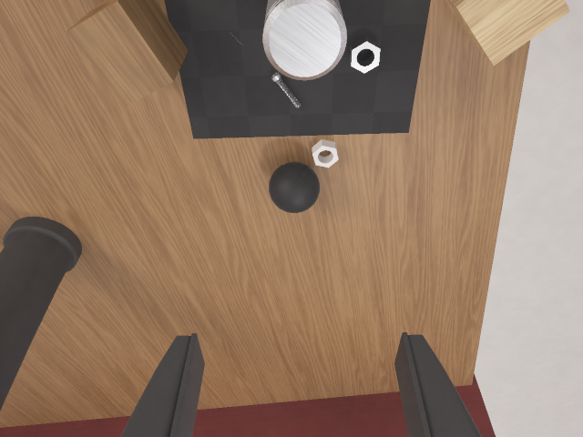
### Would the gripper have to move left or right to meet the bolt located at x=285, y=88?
left

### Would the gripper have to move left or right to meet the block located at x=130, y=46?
left

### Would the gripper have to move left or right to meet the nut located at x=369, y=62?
right

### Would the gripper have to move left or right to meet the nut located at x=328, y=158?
right

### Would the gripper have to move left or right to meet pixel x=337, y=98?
right

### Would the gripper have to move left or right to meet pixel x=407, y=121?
right

